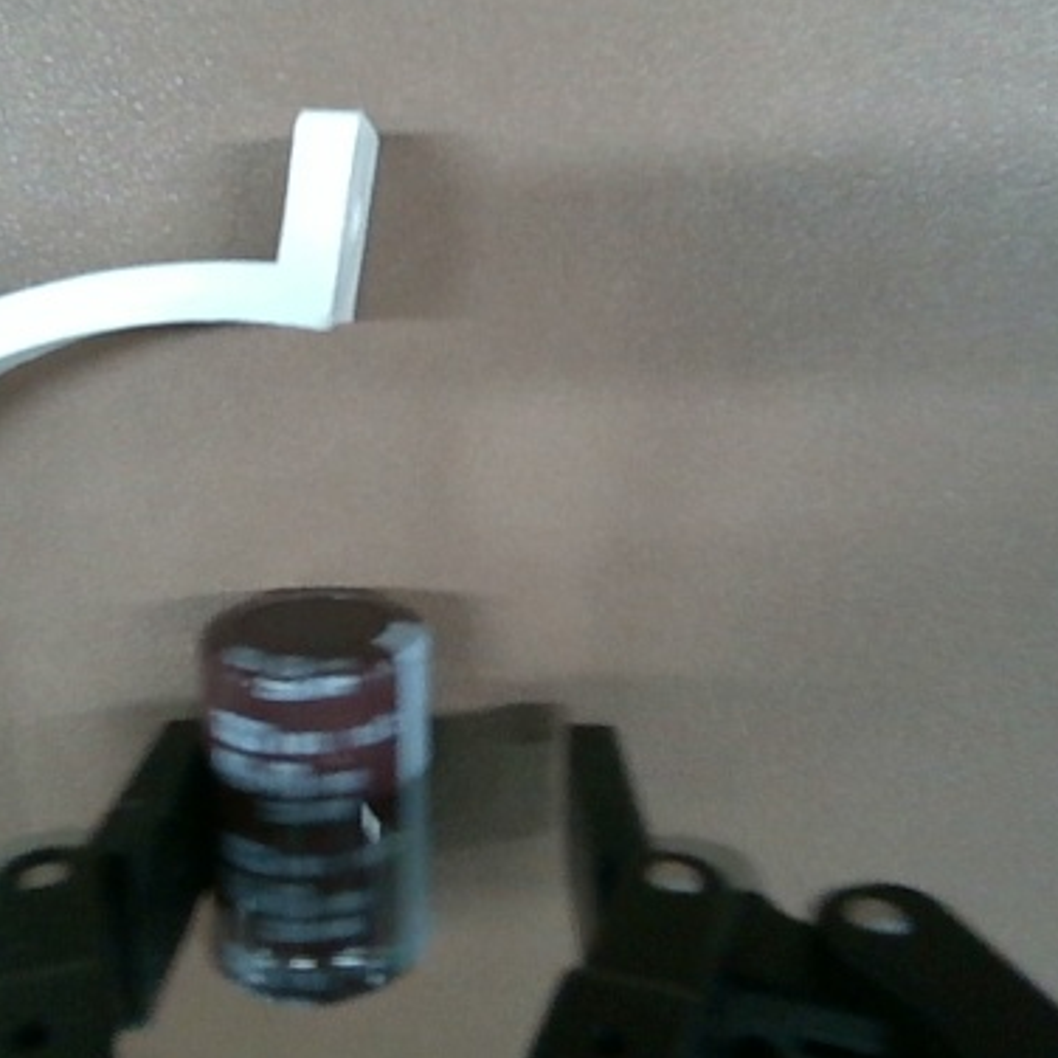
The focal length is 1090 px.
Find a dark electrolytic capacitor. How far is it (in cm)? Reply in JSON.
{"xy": [313, 673], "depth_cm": 13.1}
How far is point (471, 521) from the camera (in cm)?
15.6
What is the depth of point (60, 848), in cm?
12.2
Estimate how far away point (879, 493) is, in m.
0.156
